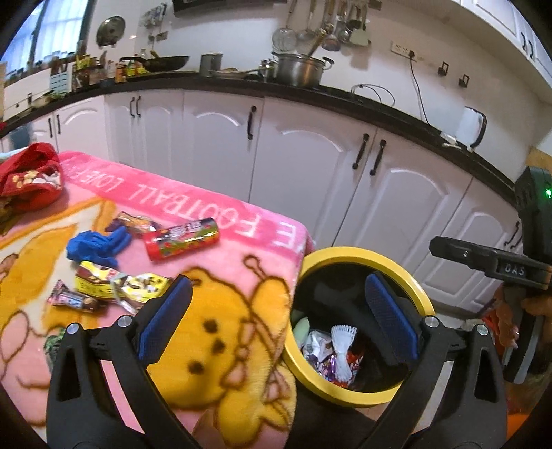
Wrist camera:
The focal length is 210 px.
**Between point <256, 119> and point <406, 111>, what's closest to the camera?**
point <256, 119>

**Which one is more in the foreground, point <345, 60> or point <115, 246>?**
point <115, 246>

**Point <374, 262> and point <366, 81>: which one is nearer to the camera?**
point <374, 262>

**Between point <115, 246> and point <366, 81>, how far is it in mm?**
1249

